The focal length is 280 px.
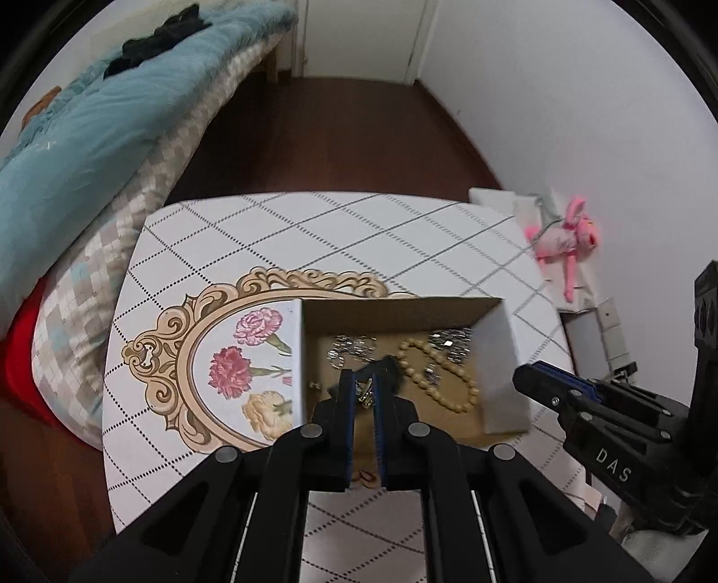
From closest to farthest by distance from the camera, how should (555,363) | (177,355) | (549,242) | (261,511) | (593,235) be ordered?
(261,511), (177,355), (555,363), (593,235), (549,242)

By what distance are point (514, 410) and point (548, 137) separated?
1.004 metres

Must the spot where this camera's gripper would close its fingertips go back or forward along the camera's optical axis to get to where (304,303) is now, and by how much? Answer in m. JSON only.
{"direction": "forward", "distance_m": 0.067}

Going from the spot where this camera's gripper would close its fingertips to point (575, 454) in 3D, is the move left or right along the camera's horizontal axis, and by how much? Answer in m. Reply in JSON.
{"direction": "right", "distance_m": 0.089}

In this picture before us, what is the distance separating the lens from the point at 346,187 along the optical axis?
3.213 feet

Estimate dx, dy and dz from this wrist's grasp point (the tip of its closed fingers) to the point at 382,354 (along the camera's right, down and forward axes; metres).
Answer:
(0.020, 0.013, 0.124)

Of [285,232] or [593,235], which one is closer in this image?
[285,232]

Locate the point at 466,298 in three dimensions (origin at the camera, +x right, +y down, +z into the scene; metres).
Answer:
(0.086, -0.005, 0.214)

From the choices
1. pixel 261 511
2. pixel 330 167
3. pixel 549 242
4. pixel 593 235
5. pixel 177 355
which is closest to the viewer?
pixel 261 511

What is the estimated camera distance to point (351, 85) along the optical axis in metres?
1.484

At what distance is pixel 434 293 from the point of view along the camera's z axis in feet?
0.970

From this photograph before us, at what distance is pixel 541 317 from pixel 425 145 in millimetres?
1230

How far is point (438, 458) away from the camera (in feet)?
0.198

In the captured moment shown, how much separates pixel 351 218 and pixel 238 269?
0.146 metres

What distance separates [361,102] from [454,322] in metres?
1.669

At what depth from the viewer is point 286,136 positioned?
3.577ft

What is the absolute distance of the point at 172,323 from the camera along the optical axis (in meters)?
0.236

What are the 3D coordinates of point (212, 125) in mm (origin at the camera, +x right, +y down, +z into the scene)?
(-799, -958, 1085)

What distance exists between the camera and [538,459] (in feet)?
0.743

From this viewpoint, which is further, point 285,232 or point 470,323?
point 285,232

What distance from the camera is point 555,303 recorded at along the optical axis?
0.636 meters

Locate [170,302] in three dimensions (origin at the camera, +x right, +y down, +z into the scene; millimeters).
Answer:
(-205, -2, 244)

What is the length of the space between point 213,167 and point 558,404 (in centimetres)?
127.3

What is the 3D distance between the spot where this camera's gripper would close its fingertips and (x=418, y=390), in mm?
135

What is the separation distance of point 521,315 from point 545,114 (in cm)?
92.1

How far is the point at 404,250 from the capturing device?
0.315m

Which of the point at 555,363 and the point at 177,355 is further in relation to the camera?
the point at 555,363
